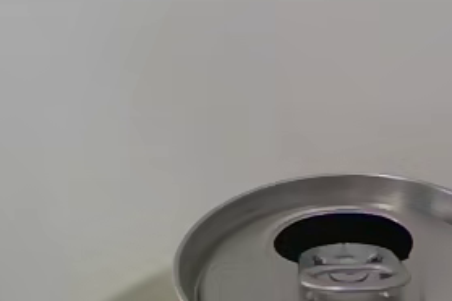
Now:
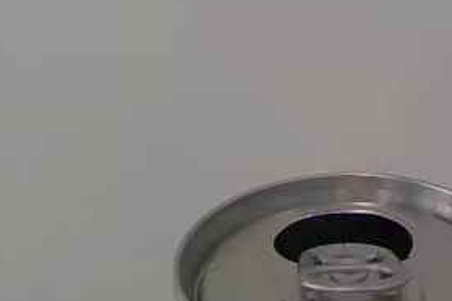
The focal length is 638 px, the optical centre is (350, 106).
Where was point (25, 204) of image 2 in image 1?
[347, 33]
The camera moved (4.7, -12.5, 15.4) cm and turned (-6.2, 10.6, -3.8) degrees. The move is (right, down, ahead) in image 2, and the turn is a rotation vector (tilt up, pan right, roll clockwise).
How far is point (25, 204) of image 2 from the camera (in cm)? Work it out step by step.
Match in image 1: (347, 33)
Lens distortion: small
Without the rotation = (347, 33) rotated by (6.2, -10.6, 3.8) degrees = (234, -44)
Shift in y = -44 − 204 = -248 px
Pixels from centre = -44 − 106 = -150 px
Depth = (focal length × move down − pixels from centre × move ahead) ÷ shift = (638 × (-12.5) − (-150) × 15.4) ÷ (-248) = (-7975 − (-2310)) ÷ (-248) = -5665 ÷ (-248) = 22.8 cm
